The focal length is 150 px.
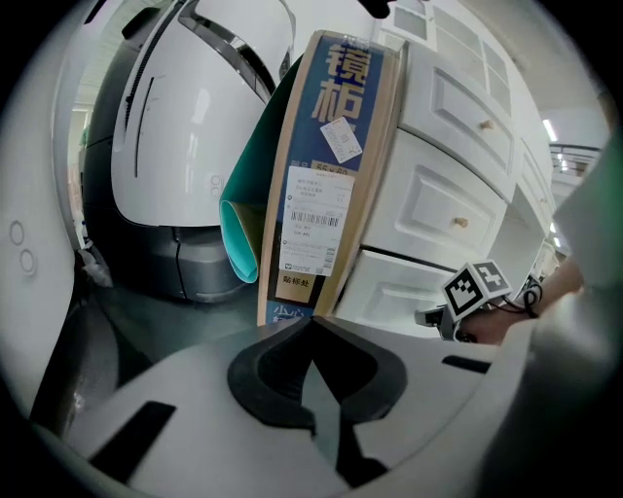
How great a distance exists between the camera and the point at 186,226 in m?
0.265

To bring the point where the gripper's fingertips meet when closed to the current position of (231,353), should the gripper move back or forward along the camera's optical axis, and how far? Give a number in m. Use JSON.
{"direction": "back", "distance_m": 0.052}

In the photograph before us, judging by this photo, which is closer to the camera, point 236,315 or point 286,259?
point 286,259

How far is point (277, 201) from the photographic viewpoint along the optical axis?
0.733 feet

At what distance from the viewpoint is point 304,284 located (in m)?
0.288

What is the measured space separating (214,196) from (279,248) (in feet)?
0.622

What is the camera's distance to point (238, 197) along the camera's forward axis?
0.271m

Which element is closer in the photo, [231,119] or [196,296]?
[231,119]

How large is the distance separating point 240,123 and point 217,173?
0.125 m

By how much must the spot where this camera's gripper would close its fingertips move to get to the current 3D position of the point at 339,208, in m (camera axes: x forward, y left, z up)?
(0.117, -0.038, 0.114)

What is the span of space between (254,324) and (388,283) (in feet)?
1.193

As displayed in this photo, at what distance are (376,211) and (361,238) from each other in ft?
0.185

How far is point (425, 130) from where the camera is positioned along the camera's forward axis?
0.552ft

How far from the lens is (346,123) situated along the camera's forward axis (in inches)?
6.82

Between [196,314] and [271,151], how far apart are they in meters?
0.458

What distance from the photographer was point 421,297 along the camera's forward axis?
30.9 centimetres

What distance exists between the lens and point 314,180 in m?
0.210

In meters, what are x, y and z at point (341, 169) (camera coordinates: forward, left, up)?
(0.202, -0.046, 0.115)

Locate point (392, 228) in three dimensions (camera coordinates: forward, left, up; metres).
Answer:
(0.250, -0.153, 0.034)

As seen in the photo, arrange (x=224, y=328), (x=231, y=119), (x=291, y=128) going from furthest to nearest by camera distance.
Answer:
(x=224, y=328) → (x=231, y=119) → (x=291, y=128)

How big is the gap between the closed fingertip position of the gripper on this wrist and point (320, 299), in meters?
0.203

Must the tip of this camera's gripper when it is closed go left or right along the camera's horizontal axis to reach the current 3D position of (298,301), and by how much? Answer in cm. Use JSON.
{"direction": "left", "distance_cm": 3.3}

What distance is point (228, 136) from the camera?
243mm

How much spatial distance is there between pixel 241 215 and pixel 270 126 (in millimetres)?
166

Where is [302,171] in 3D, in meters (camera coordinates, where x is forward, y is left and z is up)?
(0.204, 0.012, 0.112)

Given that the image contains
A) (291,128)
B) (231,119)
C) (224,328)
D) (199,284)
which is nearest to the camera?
(291,128)
